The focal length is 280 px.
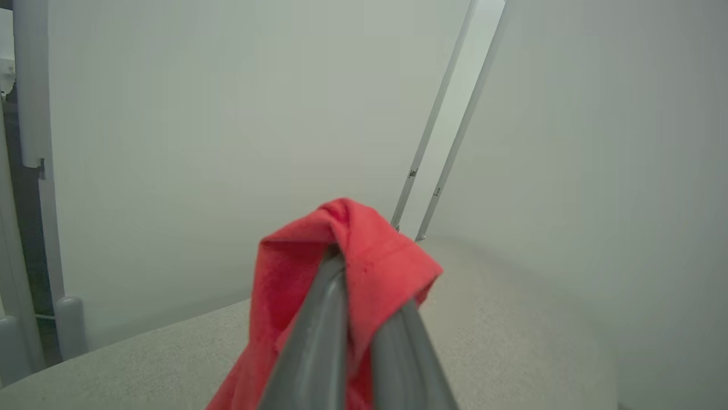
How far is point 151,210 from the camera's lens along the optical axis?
1.705ft

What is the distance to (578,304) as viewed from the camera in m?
0.805

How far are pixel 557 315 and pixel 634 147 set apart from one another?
485 millimetres

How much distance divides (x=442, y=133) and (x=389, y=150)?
226 millimetres

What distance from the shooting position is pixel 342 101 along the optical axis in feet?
2.486

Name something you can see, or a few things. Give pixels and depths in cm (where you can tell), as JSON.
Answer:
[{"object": "seat", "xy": [511, 342], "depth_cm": 53.7}, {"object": "jersey", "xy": [296, 285]}]

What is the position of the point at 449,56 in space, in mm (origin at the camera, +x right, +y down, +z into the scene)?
(333, -551, 1039)

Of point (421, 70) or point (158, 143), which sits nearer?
point (158, 143)

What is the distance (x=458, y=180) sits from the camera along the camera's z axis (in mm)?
1050

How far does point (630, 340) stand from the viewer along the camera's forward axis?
0.726m

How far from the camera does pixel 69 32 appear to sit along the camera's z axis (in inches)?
13.50

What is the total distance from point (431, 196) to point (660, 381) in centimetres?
85.6

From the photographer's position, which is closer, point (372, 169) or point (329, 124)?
point (329, 124)

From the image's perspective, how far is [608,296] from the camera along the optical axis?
75.3cm

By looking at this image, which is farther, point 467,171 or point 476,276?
point 467,171

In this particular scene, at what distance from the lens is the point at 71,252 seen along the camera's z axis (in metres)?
0.450

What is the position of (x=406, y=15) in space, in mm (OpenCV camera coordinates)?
(130, -540, 789)

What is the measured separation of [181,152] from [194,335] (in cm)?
32.6
